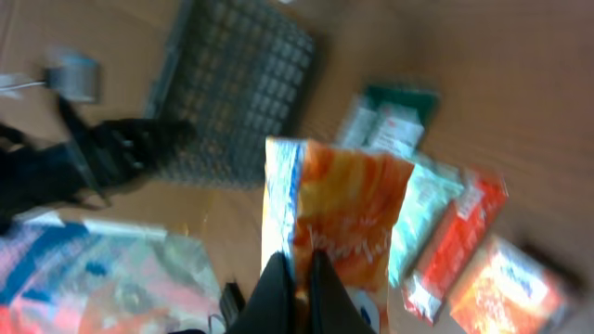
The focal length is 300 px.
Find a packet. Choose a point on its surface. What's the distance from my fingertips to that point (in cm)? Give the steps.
Where the fingertips would meet: at (293, 276), depth ≈ 9.5 cm
Packet: at (471, 212), depth ≈ 29.1 cm
Ahead = object depth - fingertip depth = 29.1 - 9.5 = 19.6 cm
Right of the fingertips ≈ 17.2 cm
Down from the fingertips ≈ 1.1 cm
Total distance = sqrt(ahead^2 + right^2 + down^2) = sqrt(19.6^2 + 17.2^2 + 1.1^2) = 26.1 cm
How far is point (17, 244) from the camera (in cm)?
80.7
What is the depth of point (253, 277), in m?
0.64
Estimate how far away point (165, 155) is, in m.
0.29
